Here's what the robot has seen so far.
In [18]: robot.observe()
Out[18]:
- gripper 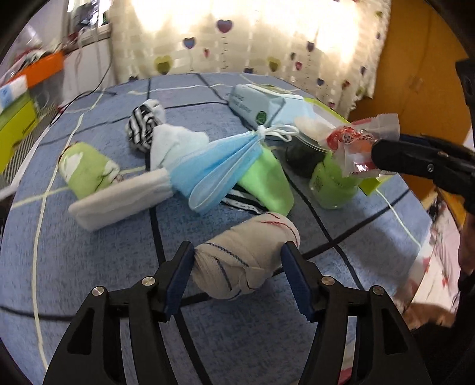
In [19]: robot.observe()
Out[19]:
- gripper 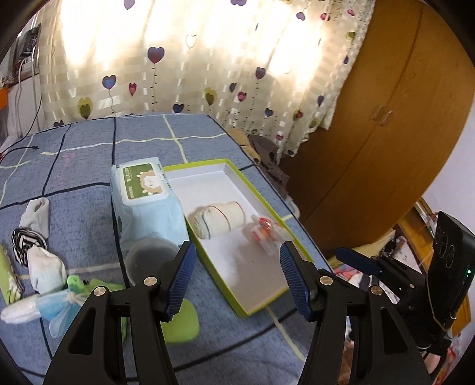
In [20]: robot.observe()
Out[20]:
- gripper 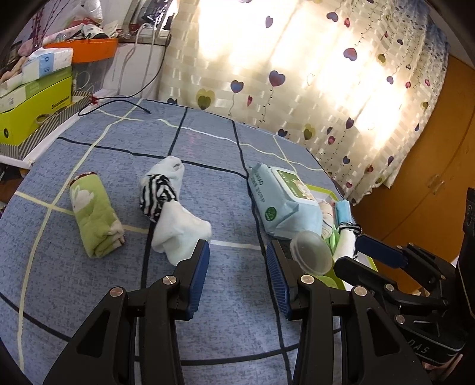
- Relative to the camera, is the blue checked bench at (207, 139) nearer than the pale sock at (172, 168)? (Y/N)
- N
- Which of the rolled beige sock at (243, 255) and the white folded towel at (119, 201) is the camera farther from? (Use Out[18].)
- The white folded towel
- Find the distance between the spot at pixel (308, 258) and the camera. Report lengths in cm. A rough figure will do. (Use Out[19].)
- 28 centimetres
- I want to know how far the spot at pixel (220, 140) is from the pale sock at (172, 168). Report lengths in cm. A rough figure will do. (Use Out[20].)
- 24 centimetres
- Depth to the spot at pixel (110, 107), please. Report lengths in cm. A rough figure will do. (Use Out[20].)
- 37 centimetres
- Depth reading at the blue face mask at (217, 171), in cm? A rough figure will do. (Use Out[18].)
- 15 centimetres
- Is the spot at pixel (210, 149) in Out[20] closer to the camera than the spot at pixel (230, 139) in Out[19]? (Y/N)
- Y
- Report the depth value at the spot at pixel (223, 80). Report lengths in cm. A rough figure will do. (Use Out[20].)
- 51 centimetres
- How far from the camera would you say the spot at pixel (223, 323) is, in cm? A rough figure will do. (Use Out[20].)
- 17 centimetres
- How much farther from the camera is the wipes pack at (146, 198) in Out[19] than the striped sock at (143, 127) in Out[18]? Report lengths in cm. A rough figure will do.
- 4 centimetres
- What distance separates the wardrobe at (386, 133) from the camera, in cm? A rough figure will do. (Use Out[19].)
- 61 centimetres
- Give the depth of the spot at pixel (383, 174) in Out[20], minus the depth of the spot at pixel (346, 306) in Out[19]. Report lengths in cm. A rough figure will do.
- 76 centimetres
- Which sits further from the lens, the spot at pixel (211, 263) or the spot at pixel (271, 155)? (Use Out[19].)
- The spot at pixel (271, 155)
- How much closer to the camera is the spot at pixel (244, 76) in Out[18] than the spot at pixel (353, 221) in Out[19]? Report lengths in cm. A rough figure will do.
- 30 centimetres
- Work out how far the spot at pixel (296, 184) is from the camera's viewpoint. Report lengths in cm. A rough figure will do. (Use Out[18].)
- 22 centimetres
